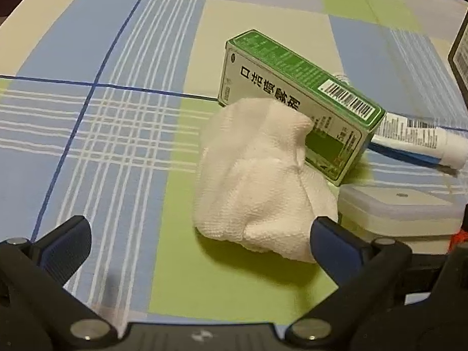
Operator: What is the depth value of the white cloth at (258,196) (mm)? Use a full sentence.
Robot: The white cloth at (258,196) appears at a camera distance of 176 mm.
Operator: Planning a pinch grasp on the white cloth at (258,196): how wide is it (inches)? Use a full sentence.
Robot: The width of the white cloth at (258,196) is 2.8 in.
